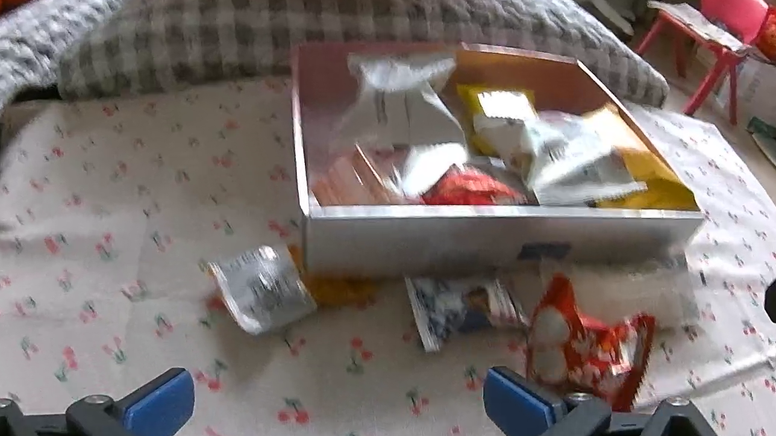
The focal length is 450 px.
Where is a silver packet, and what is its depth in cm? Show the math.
Location: (263, 286)
Edges: (226, 306), (297, 271)
Size in pixels = sqrt((297 - 226)**2 + (306 - 271)**2) = 79 px
True size ~ 4.0 cm
Depth = focal length * true size / size in pixels = 450 * 4.0 / 79 = 22.8 cm
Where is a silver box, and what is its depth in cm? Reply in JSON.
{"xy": [499, 232], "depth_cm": 20.6}
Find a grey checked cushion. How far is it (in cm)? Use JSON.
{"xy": [342, 19], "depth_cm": 34.8}
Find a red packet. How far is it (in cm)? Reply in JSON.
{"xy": [586, 342], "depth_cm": 17.3}
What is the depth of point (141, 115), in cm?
33.8
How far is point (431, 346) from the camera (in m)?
0.204
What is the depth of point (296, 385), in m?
0.201
